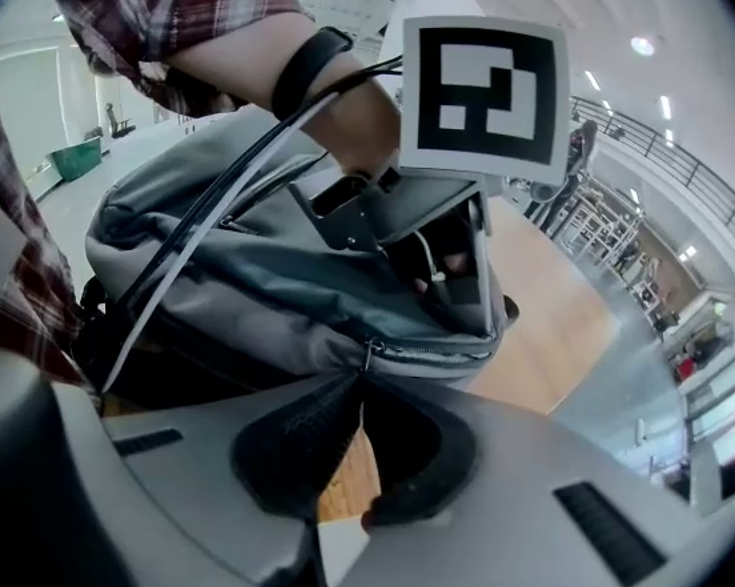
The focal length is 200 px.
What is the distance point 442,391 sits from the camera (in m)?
0.078

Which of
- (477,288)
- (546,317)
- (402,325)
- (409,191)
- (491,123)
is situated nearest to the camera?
(491,123)

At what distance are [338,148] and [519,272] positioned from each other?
1.355 feet

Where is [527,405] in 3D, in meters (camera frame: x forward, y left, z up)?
(0.174, -0.175, -0.125)

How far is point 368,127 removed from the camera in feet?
0.287

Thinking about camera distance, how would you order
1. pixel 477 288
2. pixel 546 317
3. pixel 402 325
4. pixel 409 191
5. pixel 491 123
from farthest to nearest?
pixel 546 317 → pixel 402 325 → pixel 477 288 → pixel 409 191 → pixel 491 123

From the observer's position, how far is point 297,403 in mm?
68

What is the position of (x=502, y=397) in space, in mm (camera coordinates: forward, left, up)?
(173, -137, -108)

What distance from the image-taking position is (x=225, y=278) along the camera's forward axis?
0.129 meters

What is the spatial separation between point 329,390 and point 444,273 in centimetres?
8.7

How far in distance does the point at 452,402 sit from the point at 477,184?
0.084 metres

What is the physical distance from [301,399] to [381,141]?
129 mm

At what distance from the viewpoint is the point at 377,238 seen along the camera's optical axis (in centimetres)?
10.7

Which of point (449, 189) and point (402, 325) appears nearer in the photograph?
point (449, 189)

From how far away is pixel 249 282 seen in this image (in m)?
0.130

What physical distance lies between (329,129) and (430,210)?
0.080m

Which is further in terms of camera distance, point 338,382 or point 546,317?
point 546,317

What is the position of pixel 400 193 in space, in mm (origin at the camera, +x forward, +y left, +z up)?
(82, -15, 44)

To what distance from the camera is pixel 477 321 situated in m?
0.130

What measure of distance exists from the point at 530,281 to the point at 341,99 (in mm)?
438

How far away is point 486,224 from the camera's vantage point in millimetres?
83

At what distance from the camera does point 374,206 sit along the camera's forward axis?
93 mm

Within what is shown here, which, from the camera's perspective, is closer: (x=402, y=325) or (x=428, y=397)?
(x=428, y=397)
